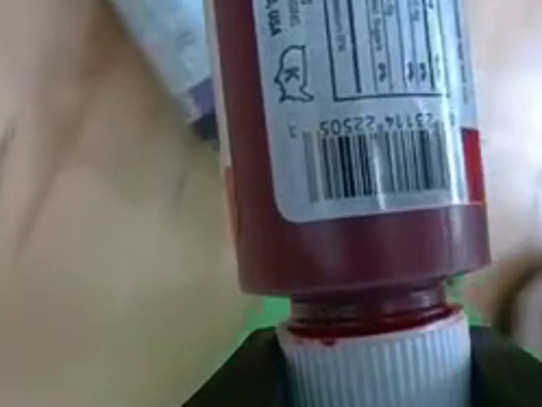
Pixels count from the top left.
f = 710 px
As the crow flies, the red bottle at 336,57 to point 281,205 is 1.9 cm.
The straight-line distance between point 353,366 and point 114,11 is 18.1 cm.
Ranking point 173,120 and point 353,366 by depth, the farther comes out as point 173,120.
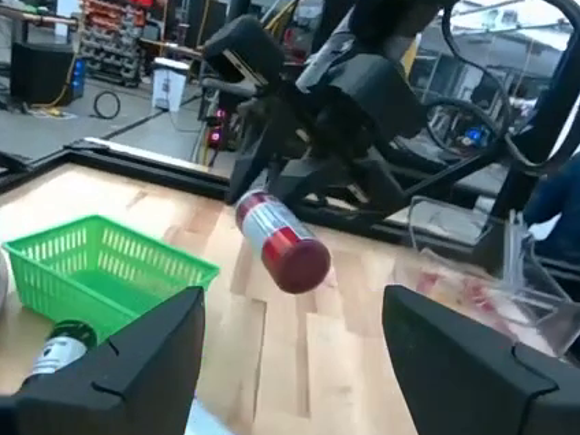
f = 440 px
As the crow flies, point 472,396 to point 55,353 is 28.3 cm.
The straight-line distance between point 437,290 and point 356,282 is 9.9 cm.
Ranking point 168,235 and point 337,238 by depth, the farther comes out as point 337,238.
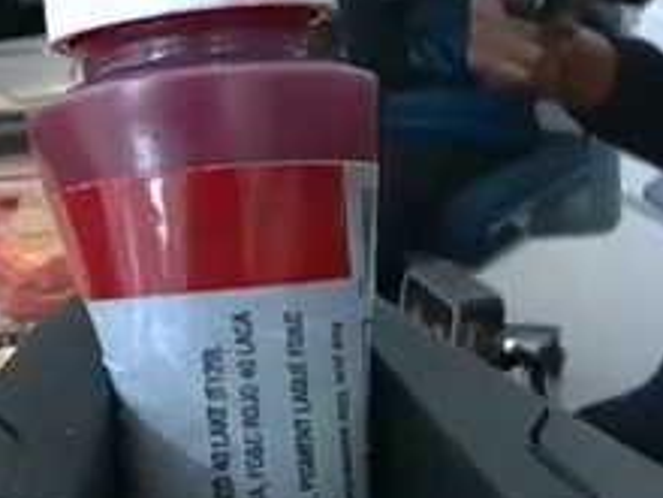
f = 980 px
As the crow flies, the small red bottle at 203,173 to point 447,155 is 142.9 cm.
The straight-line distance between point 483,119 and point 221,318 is 147.7 cm.
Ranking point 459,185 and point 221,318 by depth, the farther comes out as point 459,185.
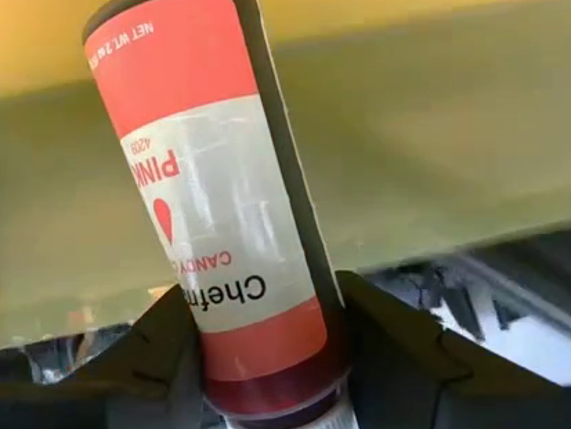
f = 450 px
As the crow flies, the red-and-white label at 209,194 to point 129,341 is 2.6 cm.
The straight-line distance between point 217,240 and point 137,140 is 2.1 cm.
